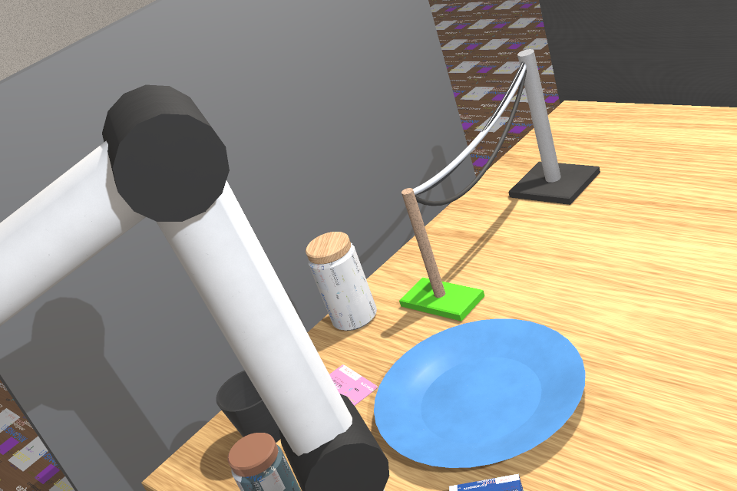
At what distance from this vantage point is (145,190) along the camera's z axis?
614 millimetres

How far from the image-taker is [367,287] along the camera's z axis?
1.292 metres

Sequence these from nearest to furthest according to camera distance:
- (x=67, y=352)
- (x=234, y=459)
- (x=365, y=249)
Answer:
(x=234, y=459) < (x=67, y=352) < (x=365, y=249)

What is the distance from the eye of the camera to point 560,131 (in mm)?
1650

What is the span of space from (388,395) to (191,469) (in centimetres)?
28.0

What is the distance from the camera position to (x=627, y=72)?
1628 mm

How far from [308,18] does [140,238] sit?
0.533 m

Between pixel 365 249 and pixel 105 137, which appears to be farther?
pixel 365 249

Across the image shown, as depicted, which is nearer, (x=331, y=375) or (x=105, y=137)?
(x=105, y=137)

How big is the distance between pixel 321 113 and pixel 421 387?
736 millimetres

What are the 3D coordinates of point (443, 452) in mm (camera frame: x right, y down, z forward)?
(88, 244, 1018)

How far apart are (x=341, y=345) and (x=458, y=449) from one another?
12.28 inches

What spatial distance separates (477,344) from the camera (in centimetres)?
117.0

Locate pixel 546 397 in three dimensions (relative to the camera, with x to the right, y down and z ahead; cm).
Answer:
(21.7, 18.5, 105.0)

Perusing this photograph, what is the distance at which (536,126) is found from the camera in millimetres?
1420

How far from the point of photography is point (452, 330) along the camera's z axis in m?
1.192

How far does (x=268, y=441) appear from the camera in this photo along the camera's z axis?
3.217 feet

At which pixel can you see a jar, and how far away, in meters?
(341, 281), 1.252 meters
